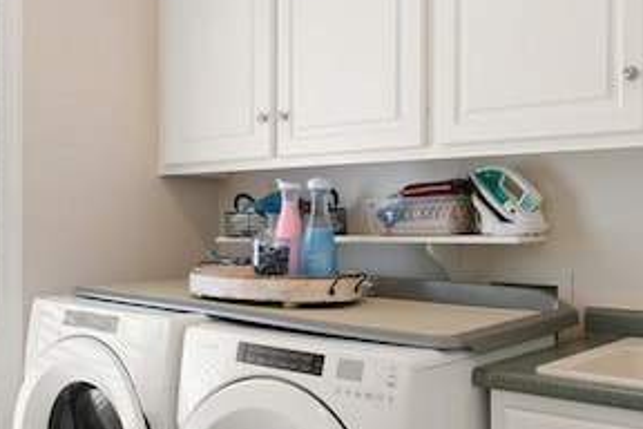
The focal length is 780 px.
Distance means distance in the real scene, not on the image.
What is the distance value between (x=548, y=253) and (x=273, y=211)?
2.97 feet

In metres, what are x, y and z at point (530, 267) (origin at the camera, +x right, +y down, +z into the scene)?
(0.59, 0.15, 2.21)

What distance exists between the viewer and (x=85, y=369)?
2.05m

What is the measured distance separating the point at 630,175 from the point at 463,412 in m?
0.84

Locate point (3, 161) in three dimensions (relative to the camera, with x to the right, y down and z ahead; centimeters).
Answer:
(-96, -16, 237)

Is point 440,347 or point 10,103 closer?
point 440,347

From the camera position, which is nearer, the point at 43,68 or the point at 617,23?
the point at 617,23

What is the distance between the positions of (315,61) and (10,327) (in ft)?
4.00

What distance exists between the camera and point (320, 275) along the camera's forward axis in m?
2.07

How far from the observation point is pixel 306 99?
7.55 feet

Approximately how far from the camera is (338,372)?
1.56m

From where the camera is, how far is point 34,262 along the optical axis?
2435 millimetres

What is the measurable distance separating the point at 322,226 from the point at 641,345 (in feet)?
2.83

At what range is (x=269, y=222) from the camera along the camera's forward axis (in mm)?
2606

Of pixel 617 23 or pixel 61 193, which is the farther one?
pixel 61 193

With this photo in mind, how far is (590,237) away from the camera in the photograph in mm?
2095

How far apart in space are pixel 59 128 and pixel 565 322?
1.63 m

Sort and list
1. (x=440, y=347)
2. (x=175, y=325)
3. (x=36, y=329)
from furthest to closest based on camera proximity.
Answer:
1. (x=36, y=329)
2. (x=175, y=325)
3. (x=440, y=347)

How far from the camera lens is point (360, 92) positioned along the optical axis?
7.14ft

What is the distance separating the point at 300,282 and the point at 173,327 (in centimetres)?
33

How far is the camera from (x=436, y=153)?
2036 millimetres

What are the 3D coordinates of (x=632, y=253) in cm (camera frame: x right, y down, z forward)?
(81, 10, 202)

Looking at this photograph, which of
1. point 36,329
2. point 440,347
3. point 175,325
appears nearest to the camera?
point 440,347
